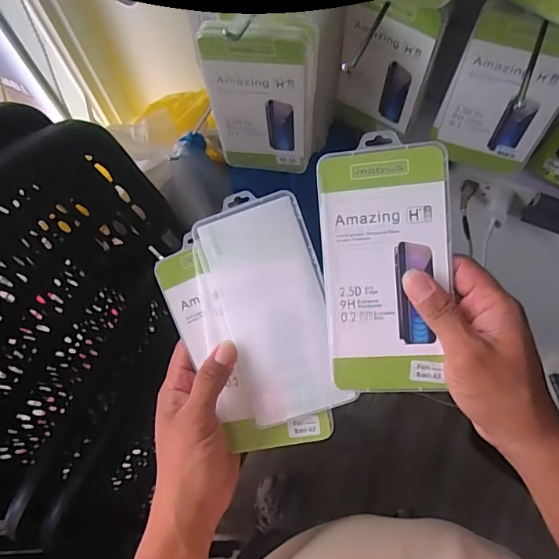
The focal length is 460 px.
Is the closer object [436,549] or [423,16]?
[436,549]

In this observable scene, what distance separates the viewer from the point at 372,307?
1.098 feet

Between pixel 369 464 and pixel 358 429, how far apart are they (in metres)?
0.101

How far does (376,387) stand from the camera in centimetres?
34.0

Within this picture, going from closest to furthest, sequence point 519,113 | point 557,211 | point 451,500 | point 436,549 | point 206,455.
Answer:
point 436,549, point 206,455, point 519,113, point 557,211, point 451,500

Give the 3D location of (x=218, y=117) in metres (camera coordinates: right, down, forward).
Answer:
(-0.059, -0.156, 0.441)

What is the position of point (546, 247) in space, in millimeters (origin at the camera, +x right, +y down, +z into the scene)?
(533, -65, 909)

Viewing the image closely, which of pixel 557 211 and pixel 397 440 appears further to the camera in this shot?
pixel 397 440

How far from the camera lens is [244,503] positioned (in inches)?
48.46

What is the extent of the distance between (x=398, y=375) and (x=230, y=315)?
14.0 centimetres

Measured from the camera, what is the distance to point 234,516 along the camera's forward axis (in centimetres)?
120.9

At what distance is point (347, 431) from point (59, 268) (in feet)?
3.292

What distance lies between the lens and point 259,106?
416mm

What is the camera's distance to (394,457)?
4.318 feet

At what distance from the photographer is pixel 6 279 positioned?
0.543 meters

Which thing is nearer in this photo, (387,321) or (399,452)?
(387,321)

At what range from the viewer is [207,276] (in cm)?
38.0

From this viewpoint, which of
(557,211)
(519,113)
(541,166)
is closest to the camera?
(519,113)

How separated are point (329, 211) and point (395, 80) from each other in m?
0.187

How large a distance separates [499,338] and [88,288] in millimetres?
531

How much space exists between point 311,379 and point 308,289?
0.072 metres

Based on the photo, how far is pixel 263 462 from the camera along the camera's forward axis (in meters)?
1.265

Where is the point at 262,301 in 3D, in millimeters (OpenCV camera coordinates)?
(-14, 18, 376)
